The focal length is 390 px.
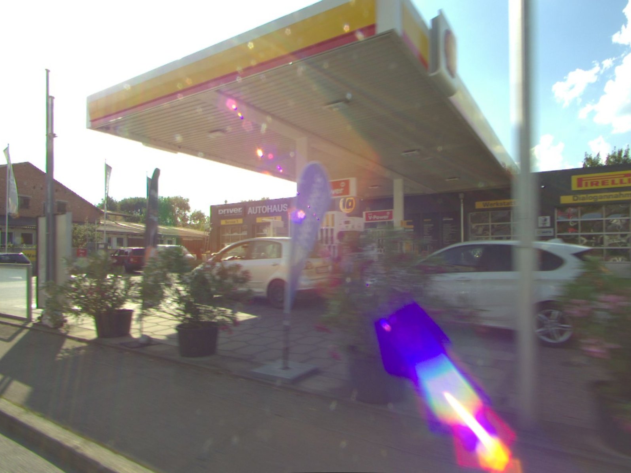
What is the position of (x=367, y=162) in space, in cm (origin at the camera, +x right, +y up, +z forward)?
(200, 272, 1478)

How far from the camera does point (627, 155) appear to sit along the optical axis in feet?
128

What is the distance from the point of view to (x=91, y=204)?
4909cm

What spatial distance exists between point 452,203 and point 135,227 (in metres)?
44.7

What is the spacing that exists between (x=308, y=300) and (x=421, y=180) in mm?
11110

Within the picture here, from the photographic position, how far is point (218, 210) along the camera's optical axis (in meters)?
32.2

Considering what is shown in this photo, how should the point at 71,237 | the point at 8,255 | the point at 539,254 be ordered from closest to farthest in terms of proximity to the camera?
the point at 539,254
the point at 71,237
the point at 8,255

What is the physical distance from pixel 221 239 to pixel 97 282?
27.0 m

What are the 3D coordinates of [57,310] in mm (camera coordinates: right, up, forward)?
(-4245, -1181, 6614)

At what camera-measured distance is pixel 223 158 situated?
15.1 metres

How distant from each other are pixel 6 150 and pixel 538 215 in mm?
32752

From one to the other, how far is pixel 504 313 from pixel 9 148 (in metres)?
31.2

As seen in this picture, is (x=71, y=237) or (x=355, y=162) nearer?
(x=71, y=237)

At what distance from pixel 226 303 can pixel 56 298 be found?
2.94 m

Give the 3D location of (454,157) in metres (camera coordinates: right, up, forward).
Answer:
(5.24, 2.85, 14.40)

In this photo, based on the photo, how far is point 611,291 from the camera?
8.66 feet

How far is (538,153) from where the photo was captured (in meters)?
2.71

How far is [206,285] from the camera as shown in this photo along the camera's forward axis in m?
5.34

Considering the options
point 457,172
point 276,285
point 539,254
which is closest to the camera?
point 539,254

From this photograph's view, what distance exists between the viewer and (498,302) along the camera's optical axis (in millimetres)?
5948

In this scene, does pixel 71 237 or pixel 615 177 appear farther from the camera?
pixel 615 177

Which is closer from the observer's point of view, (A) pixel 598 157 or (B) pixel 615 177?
(B) pixel 615 177

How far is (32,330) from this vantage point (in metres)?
6.58
